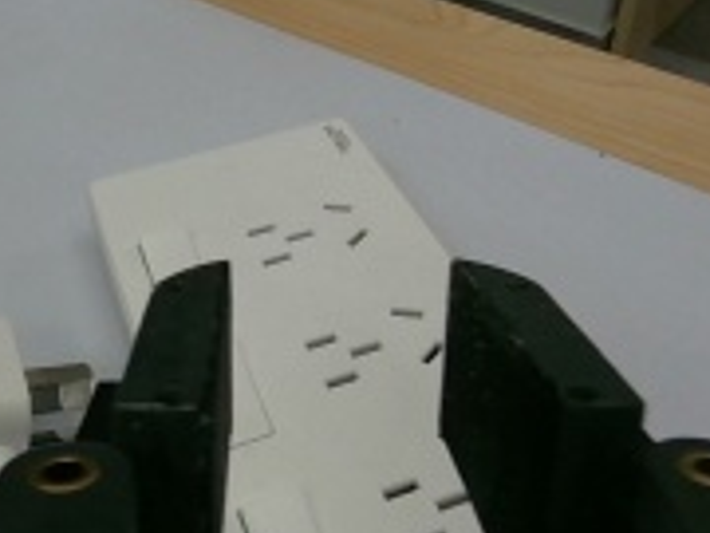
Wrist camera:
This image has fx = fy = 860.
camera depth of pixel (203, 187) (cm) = 25.1
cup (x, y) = Cup not found
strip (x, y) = (222, 207)
